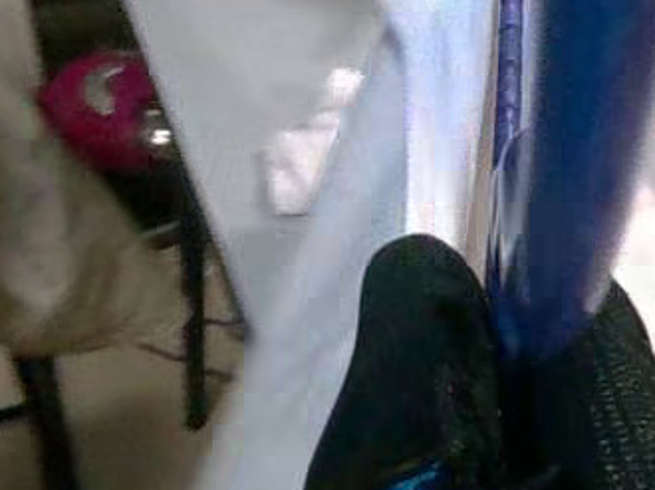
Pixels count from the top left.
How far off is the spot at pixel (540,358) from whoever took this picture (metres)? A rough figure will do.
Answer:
0.07m
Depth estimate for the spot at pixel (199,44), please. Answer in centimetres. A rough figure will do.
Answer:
44cm
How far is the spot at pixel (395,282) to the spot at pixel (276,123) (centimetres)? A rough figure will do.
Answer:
33cm
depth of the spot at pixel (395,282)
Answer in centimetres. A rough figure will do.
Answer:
7cm
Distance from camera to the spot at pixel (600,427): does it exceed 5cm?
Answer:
yep
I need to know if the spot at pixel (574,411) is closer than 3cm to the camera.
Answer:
nope
